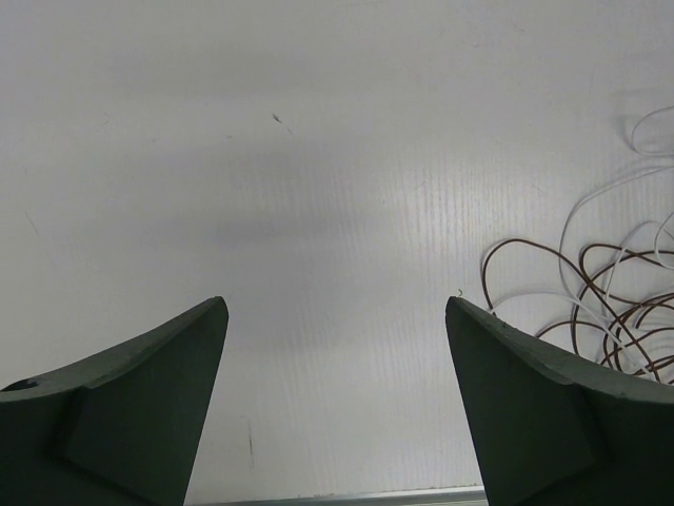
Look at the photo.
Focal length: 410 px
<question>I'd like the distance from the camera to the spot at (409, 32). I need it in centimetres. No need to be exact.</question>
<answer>26 centimetres</answer>
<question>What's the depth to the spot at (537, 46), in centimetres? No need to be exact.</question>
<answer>26 centimetres</answer>
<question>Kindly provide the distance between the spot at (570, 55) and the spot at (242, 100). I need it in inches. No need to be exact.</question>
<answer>8 inches</answer>
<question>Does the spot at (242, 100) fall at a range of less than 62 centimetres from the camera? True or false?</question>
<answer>true</answer>
